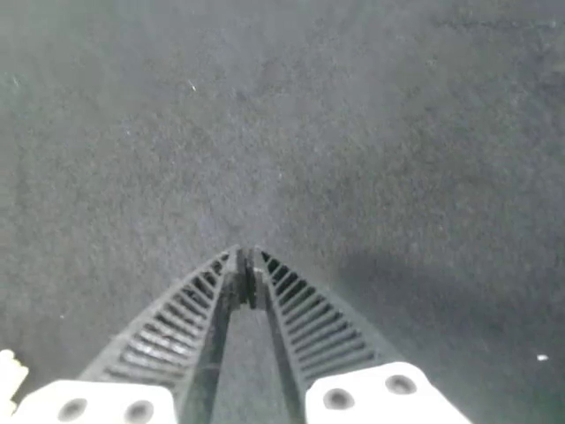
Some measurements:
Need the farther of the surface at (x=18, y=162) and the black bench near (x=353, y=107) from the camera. the surface at (x=18, y=162)
